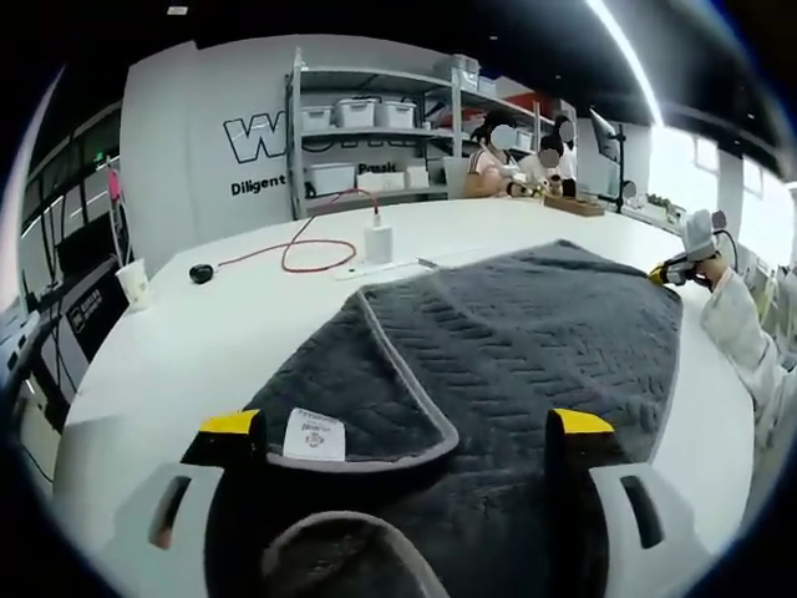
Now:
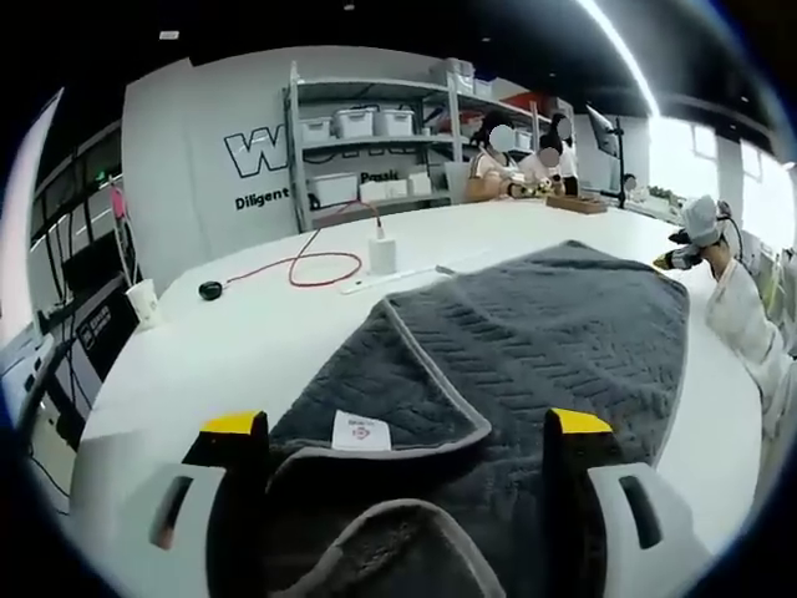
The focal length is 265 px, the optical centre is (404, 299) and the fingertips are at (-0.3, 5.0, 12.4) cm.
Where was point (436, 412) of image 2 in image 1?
[400, 415]
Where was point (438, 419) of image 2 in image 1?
[402, 422]
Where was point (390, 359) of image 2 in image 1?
[357, 353]
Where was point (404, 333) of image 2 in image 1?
[374, 327]
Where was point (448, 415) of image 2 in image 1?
[414, 419]
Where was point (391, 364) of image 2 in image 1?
[358, 359]
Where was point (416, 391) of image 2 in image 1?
[381, 390]
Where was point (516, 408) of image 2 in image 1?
[491, 414]
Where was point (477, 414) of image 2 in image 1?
[445, 420]
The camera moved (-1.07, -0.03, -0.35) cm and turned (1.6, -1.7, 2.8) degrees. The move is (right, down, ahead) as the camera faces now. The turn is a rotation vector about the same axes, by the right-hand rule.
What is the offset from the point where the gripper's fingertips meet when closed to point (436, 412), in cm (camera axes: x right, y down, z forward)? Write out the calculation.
In image 1: (400, 415)
Lens distortion: too large to triangulate
Depth ≈ 16.5 cm
Right of the camera ≈ 2.1 cm
Down from the camera ≈ 7.6 cm
Offset = (right, down, depth) − fingertips = (2.1, 7.6, 16.5) − (-0.3, 5.0, 12.4) = (2.4, 2.6, 4.1) cm
Would the fingertips close on that exact spot? no
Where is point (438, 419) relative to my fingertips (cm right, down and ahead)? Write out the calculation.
In image 1: (402, 422)
Lens distortion: too large to triangulate
Depth ≈ 16.0 cm
Right of the camera ≈ 2.3 cm
Down from the camera ≈ 7.9 cm
Offset = (right, down, depth) − fingertips = (2.3, 7.9, 16.0) − (-0.3, 5.0, 12.4) = (2.6, 2.9, 3.6) cm
Would the fingertips close on that exact spot? no
